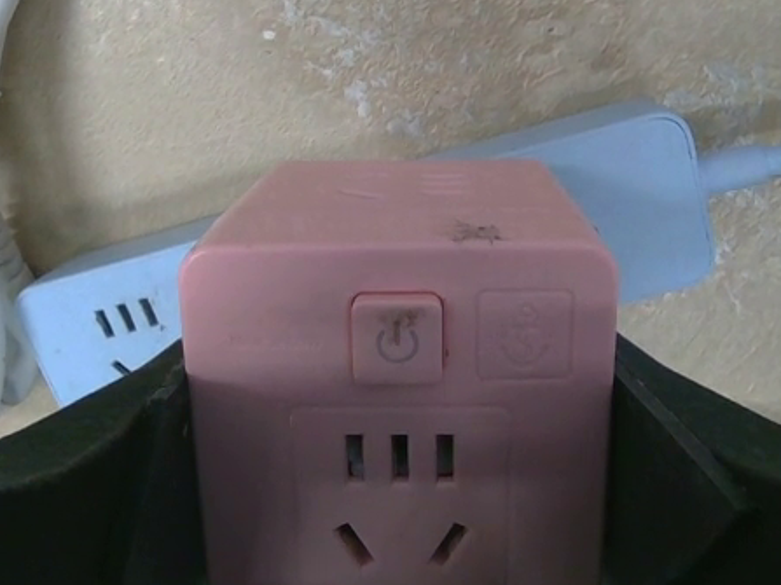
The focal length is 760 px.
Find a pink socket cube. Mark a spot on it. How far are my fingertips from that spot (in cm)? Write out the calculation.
Where the fingertips would meet: at (405, 334), depth ≈ 14.8 cm
Pink socket cube: at (399, 285), depth ≈ 9.8 cm
Forward = object depth − fingertip depth = 9.8 − 14.8 = -5.0 cm
Right of the fingertips ≈ 0.0 cm
Down from the fingertips ≈ -1.5 cm
Total distance = √(forward² + right² + down²) = √((-5.0)² + 0.0² + (-1.5)²) = 5.2 cm
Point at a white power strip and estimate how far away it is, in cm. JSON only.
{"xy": [100, 311], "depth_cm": 19.2}
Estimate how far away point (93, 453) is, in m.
0.076
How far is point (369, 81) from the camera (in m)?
0.197
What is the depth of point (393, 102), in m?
0.199
